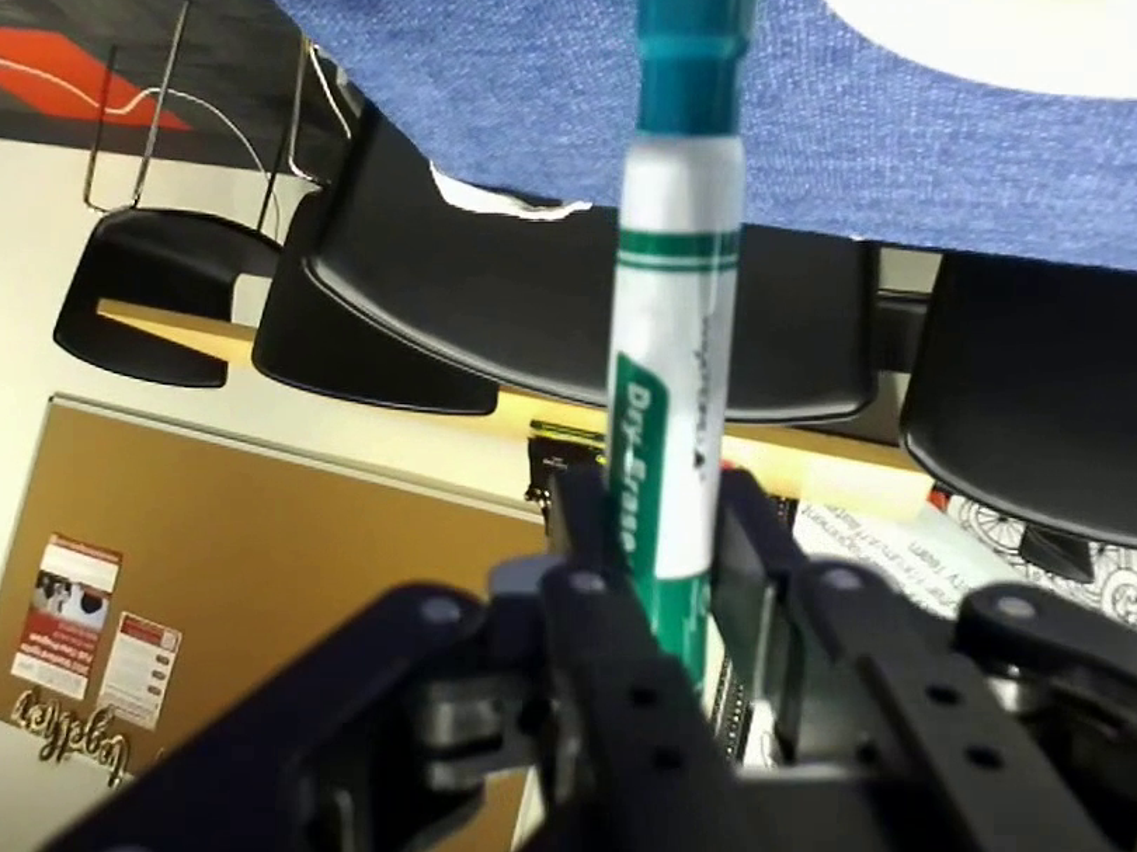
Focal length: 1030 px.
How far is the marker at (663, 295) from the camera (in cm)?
14.7
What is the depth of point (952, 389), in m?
0.968
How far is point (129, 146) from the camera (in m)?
3.552
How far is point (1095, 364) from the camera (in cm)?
94.9
